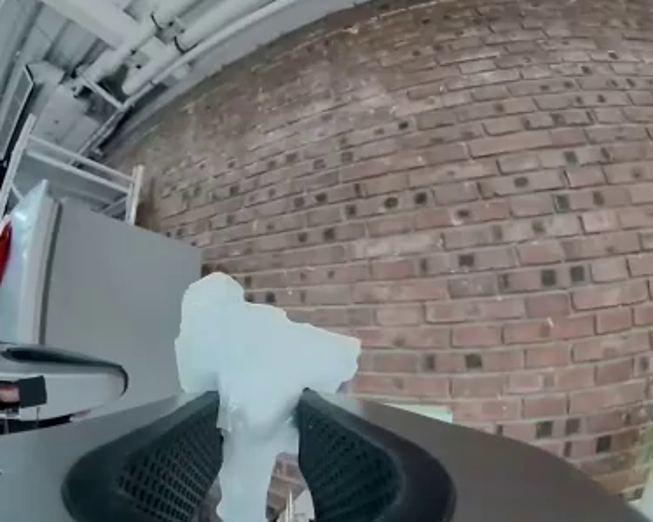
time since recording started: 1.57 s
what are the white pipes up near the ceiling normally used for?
carrying water or other fluids
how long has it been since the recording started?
1.57 s
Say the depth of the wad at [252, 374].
10.5 centimeters
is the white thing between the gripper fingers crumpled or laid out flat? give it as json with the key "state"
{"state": "crumpled"}
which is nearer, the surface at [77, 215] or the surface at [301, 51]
the surface at [77, 215]
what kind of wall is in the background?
a brick wall
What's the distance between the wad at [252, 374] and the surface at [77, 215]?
64.8 centimeters
